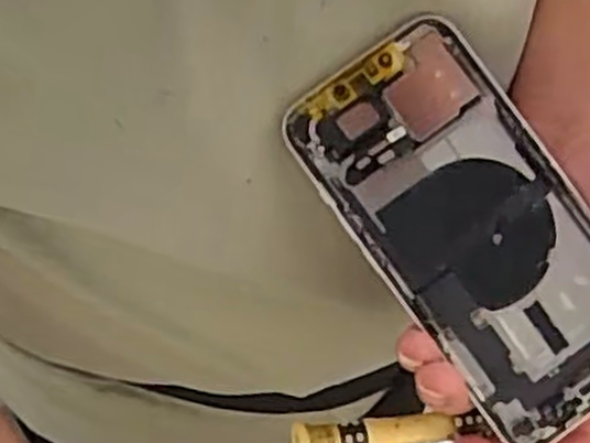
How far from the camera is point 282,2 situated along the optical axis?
0.292 m

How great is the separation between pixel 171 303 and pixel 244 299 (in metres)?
0.029

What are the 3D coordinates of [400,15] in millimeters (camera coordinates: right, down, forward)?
(37, -71, 304)

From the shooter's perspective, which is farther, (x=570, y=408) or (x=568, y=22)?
(x=568, y=22)

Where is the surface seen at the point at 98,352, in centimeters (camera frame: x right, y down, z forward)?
(-8.3, 5.7, 38.9)

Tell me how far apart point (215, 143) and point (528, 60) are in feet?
0.407

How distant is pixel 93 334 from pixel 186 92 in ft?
0.429

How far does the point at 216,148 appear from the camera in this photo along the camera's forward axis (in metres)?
0.305

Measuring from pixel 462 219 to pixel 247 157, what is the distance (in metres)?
0.078

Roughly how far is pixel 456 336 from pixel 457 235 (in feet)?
0.117

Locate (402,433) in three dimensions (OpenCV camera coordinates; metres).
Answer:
(0.037, 0.074, 0.296)

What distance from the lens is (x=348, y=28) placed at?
0.304 m

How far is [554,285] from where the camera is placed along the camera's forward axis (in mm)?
292

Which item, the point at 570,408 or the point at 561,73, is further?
the point at 561,73

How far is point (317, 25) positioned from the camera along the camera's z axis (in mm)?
302

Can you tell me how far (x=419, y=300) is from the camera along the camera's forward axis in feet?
0.973

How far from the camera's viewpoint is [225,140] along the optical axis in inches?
11.97

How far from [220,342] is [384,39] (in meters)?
0.140

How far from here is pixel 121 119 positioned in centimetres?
30.4

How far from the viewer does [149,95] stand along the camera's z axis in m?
0.301
